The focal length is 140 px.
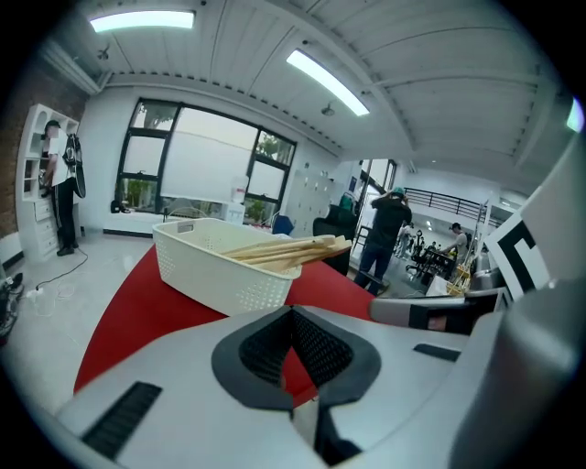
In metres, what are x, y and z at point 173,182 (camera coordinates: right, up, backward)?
(-2.226, 1.020, -2.082)

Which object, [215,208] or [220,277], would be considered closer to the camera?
[220,277]

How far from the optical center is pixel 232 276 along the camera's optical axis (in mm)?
230

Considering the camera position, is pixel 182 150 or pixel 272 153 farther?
pixel 272 153

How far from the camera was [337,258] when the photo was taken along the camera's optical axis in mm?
1249

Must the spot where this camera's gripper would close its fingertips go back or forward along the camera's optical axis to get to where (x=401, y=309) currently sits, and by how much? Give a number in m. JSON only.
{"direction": "back", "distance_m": 0.020}

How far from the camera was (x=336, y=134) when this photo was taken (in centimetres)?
265.8

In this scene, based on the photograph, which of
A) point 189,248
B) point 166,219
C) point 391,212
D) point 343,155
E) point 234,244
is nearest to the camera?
point 189,248

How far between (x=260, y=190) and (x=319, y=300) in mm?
3029

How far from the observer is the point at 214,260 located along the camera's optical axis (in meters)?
0.226

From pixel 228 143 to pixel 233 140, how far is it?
113 millimetres

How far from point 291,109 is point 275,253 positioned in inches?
124.92

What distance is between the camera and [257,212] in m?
3.223

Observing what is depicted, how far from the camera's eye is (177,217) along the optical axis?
2.110 metres

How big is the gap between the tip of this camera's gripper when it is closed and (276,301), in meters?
0.144

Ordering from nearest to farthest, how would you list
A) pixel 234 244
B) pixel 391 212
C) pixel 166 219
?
1. pixel 234 244
2. pixel 391 212
3. pixel 166 219

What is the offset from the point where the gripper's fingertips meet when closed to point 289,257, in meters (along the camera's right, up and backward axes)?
(-0.009, 0.020, -0.104)

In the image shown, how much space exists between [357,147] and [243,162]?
9.025 feet

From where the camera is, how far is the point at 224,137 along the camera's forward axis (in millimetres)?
2300

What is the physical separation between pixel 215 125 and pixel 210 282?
10.621 feet

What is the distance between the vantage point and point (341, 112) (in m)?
1.888

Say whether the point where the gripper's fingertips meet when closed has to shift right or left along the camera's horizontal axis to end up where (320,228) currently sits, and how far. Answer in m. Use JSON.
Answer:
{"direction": "right", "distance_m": 0.240}

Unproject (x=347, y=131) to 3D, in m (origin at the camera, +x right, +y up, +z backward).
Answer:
(1.209, 2.233, -2.420)

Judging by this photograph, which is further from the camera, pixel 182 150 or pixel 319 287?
pixel 182 150

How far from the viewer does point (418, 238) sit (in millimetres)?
2988

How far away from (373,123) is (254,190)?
108.30 inches

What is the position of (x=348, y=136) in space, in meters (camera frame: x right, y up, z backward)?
(1.291, 2.244, -2.576)
